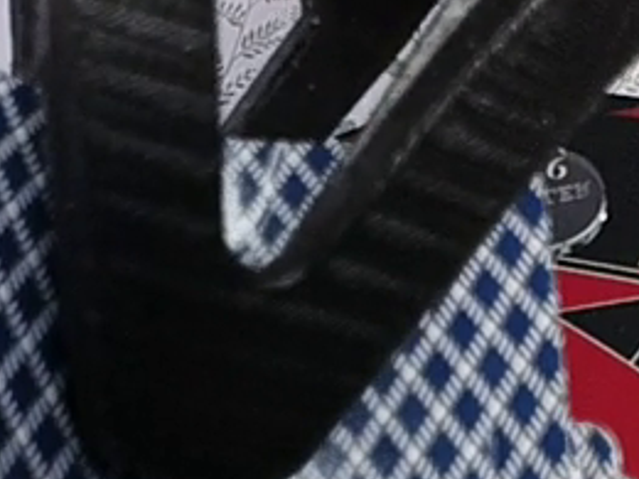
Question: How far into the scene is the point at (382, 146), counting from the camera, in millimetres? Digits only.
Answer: 61

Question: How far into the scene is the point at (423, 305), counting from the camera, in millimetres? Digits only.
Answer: 60

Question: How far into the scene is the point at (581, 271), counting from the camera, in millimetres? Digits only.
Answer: 359

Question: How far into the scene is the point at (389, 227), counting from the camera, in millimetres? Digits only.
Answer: 59

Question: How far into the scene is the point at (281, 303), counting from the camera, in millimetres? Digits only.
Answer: 57

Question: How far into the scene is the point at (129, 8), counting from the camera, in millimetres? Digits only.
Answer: 51

